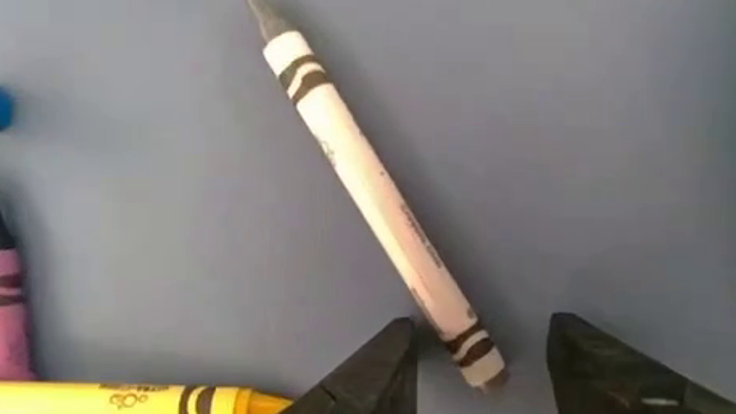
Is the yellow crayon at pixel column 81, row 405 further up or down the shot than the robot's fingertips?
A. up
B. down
B
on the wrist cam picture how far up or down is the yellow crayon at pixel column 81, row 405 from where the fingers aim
1.0 centimetres down
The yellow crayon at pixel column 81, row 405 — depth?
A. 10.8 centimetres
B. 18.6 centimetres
A
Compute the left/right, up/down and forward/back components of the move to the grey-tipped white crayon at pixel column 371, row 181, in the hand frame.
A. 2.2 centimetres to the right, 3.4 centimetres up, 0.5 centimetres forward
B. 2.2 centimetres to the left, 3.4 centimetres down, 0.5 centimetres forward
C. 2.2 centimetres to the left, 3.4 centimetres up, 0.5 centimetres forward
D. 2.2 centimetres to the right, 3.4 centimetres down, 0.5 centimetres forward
C
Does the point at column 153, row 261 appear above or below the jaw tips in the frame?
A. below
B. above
B
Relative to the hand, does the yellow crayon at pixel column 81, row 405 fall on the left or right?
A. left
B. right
A
